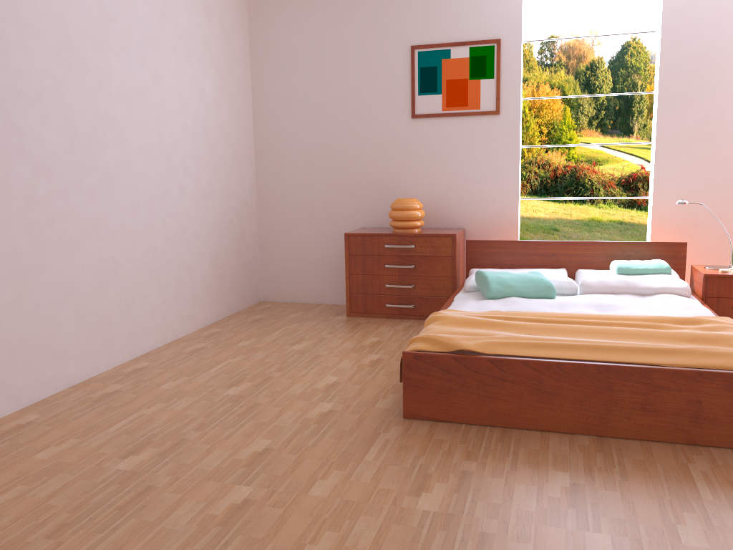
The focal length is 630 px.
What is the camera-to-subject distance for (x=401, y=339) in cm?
402

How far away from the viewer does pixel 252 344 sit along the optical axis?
157 inches

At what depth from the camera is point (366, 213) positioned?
4.95 m

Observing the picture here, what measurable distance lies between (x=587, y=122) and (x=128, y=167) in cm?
455

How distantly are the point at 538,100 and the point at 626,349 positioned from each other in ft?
14.5

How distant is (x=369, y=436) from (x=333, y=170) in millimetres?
2839

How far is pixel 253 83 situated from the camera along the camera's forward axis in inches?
199

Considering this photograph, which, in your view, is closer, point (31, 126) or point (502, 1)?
point (31, 126)

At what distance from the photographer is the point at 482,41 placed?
449 cm

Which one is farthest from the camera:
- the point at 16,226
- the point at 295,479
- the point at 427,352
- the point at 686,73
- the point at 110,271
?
the point at 686,73

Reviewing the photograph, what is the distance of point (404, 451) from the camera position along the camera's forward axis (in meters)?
2.41

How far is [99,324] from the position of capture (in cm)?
344

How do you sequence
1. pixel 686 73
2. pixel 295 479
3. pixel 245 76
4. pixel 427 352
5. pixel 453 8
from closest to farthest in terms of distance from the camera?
pixel 295 479 → pixel 427 352 → pixel 686 73 → pixel 453 8 → pixel 245 76

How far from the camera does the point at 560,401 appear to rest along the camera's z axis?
99.5 inches

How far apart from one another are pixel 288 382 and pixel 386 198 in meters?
2.07

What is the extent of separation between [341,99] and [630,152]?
312 cm

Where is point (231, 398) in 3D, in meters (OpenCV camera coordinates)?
(-0.64, 0.59, 3.02)

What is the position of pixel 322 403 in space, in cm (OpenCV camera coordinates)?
(-20, 59, 293)

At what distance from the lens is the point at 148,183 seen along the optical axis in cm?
381

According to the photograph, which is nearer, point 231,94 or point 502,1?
point 502,1

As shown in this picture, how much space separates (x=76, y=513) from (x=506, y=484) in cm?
140

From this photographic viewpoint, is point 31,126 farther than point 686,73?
No

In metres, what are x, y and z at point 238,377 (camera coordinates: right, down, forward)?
(-0.67, 0.54, 3.33)
